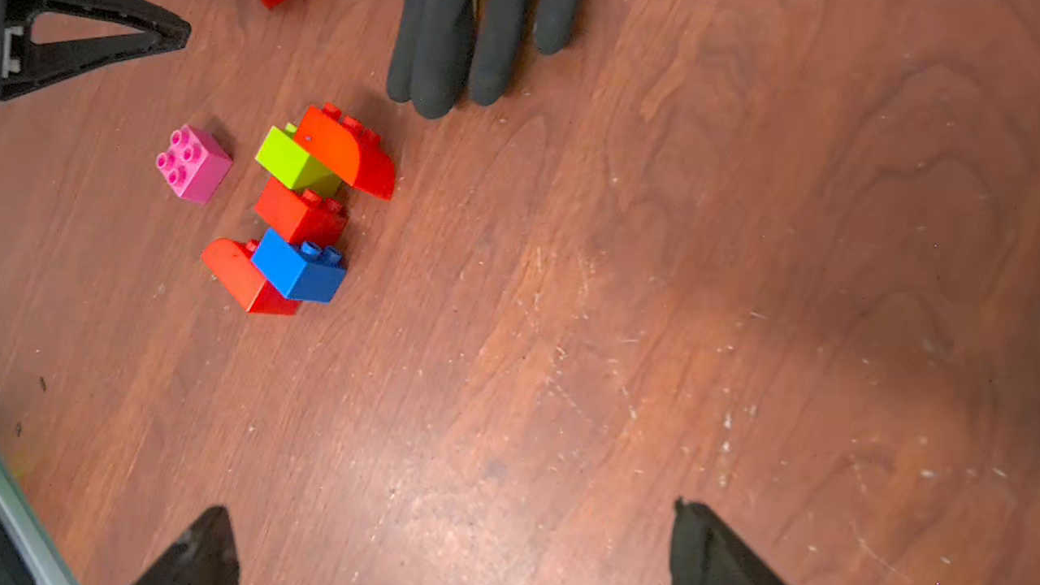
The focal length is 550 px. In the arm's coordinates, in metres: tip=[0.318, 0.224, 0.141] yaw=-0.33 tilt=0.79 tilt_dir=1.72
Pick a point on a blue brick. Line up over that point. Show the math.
Blue brick: at (299, 268)
Where the gripper would land: (605, 441)
Offset right in the picture ≈ -0.133 m
Offset up in the picture ≈ 0.068 m
Picture right, in the arm's axes = (cos(yaw), sin(yaw)) = (cos(-0.33), sin(-0.33)) = (0.946, -0.324)
Picture up, in the arm's axes = (-sin(yaw), cos(yaw)) = (0.324, 0.946)
Move = offset right × picture right + offset up × picture up = -0.133 × (0.946, -0.324) + 0.068 × (0.324, 0.946) = (-0.104, 0.107) m
Goal = tip + move = (0.318, 0.224) + (-0.104, 0.107) = (0.214, 0.331) m
Length of the move = √((-0.104)² + 0.107²) = 0.149 m
Lined up before the move (within 0.02 m)? 0.149 ≥ 0.02, so no
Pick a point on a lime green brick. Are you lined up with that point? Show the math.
Lime green brick: at (296, 162)
Where the gripper would land: (605, 441)
Offset right in the picture ≈ -0.138 m
Offset up in the picture ≈ 0.117 m
Picture right, in the arm's axes = (cos(yaw), sin(yaw)) = (cos(-0.33), sin(-0.33)) = (0.946, -0.324)
Picture up, in the arm's axes = (-sin(yaw), cos(yaw)) = (0.324, 0.946)
Move = offset right × picture right + offset up × picture up = -0.138 × (0.946, -0.324) + 0.117 × (0.324, 0.946) = (-0.093, 0.155) m
Goal = tip + move = (0.318, 0.224) + (-0.093, 0.155) = (0.225, 0.379) m
Length of the move = √((-0.093)² + 0.155²) = 0.181 m
Lined up (within 0.02 m)? 0.181 ≥ 0.02, so no
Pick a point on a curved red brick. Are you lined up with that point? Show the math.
Curved red brick: at (351, 148)
Where the gripper would land: (605, 441)
Offset right in the picture ≈ -0.106 m
Offset up in the picture ≈ 0.119 m
Picture right, in the arm's axes = (cos(yaw), sin(yaw)) = (cos(-0.33), sin(-0.33)) = (0.946, -0.324)
Picture up, in the arm's axes = (-sin(yaw), cos(yaw)) = (0.324, 0.946)
Move = offset right × picture right + offset up × picture up = -0.106 × (0.946, -0.324) + 0.119 × (0.324, 0.946) = (-0.062, 0.147) m
Goal = tip + move = (0.318, 0.224) + (-0.062, 0.147) = (0.256, 0.371) m
Length of the move = √((-0.062)² + 0.147²) = 0.160 m
Lined up (within 0.02 m)? 0.160 ≥ 0.02, so no
